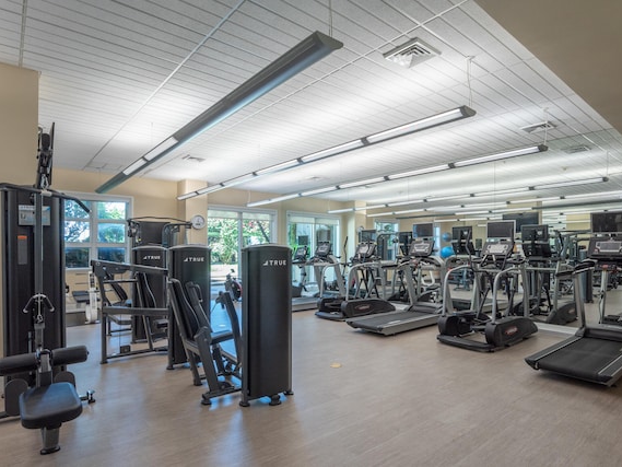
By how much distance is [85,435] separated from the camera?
276 centimetres

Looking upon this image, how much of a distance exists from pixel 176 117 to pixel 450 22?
13.7ft

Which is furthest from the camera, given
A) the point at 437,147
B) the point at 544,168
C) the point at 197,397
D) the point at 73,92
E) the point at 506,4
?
the point at 544,168

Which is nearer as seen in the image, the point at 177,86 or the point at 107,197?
the point at 177,86

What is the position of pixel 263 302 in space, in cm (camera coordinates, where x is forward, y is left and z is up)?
(329, 41, -61)

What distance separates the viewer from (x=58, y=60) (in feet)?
13.4

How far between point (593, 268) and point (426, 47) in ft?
12.2

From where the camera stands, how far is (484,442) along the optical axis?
102 inches

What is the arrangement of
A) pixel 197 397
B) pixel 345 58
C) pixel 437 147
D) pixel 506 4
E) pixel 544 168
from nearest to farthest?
1. pixel 506 4
2. pixel 197 397
3. pixel 345 58
4. pixel 437 147
5. pixel 544 168

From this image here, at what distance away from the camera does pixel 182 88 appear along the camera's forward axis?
15.8 feet

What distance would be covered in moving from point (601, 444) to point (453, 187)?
1036 cm

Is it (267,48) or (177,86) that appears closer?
(267,48)

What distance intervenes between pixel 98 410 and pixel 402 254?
752 cm

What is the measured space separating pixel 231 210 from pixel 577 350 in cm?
981

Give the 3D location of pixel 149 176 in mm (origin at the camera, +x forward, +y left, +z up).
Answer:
(10097, 4378, 1540)

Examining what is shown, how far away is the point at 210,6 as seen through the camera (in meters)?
3.21

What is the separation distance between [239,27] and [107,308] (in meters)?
3.46

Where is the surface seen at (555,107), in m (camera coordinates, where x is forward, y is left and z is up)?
(5.51, -3.63, 1.87)

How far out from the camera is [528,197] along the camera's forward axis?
1081 cm

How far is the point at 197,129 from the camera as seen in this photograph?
14.8ft

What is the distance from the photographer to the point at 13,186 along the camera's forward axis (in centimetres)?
294

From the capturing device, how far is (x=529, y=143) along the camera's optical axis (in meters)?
7.48

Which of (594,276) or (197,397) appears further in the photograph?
(594,276)
